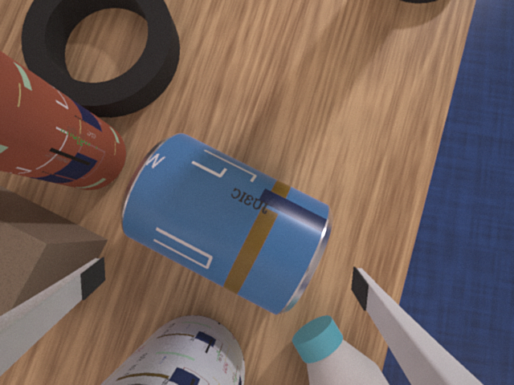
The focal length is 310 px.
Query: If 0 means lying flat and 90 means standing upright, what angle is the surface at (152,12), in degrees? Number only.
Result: 0
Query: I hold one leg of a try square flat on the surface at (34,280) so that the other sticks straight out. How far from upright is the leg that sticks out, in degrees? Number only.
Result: 90
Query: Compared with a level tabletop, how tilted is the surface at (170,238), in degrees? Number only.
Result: 37
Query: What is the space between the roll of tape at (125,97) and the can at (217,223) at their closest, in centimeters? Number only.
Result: 5.2
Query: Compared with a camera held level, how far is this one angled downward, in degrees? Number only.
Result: 83
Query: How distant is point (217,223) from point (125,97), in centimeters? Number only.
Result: 12.7
